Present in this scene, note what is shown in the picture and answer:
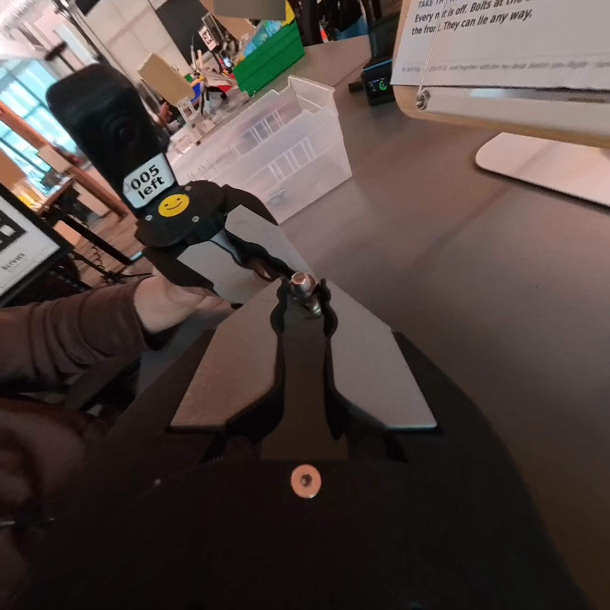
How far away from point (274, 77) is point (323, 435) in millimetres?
1305

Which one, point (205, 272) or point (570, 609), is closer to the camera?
point (570, 609)

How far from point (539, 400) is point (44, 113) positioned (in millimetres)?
7422

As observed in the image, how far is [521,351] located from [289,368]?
0.546ft

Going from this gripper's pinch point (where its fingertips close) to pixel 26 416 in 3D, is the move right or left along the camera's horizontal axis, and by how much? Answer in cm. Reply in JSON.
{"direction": "left", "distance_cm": 32.9}

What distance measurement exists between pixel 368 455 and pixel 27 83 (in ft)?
24.382

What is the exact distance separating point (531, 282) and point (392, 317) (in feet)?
0.310

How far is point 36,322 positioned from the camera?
13.44 inches

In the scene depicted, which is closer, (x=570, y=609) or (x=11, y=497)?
(x=570, y=609)

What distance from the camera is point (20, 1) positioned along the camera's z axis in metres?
3.695

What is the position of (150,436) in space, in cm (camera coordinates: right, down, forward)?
(-3.7, 3.1, 6.1)

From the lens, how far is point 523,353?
6.17 inches

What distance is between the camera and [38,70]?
436.8 centimetres

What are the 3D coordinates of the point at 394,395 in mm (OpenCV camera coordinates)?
(25, 25, 72)

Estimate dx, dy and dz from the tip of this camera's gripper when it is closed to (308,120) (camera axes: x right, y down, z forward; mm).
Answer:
(5, -193, 133)

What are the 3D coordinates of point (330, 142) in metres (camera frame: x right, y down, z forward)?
(0.031, -0.198, 0.312)

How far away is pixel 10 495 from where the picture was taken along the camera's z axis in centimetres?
25.4

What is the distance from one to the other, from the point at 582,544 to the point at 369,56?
2.812 feet

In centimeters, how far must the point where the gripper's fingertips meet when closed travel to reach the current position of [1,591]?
37.1

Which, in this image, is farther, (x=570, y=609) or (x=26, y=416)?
(x=26, y=416)

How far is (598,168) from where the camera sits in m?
0.195

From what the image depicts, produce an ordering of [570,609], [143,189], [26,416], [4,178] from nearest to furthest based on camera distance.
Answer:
1. [570,609]
2. [143,189]
3. [26,416]
4. [4,178]

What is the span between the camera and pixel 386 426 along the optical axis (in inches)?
2.51

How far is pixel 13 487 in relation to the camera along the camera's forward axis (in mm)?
259

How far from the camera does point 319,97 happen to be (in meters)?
0.326

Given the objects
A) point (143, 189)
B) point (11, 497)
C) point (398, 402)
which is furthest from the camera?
point (11, 497)

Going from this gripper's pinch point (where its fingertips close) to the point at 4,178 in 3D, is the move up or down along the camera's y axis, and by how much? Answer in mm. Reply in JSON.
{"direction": "up", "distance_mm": 838}
